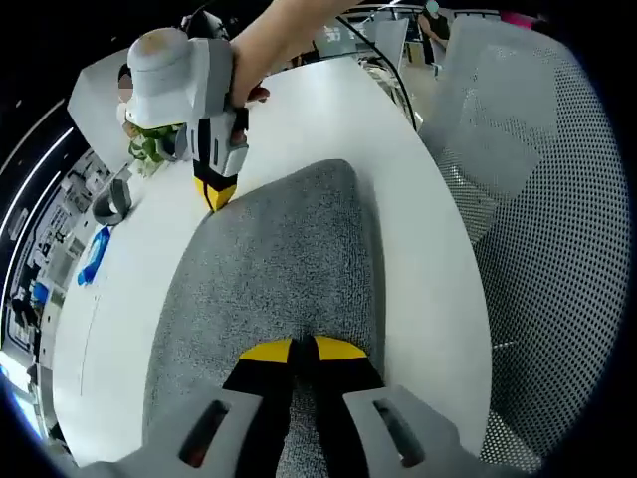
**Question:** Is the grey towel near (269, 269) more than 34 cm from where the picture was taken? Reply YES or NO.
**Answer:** NO

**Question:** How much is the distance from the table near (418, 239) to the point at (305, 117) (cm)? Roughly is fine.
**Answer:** Estimated: 33 cm.

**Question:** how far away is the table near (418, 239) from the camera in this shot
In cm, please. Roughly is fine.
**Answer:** The camera is 15 cm from the table near (418, 239).

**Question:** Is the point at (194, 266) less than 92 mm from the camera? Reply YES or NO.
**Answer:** NO

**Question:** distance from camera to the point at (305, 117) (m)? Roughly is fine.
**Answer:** Its depth is about 0.36 m.

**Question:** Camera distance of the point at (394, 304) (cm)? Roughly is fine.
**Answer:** It's roughly 13 cm from the lens.

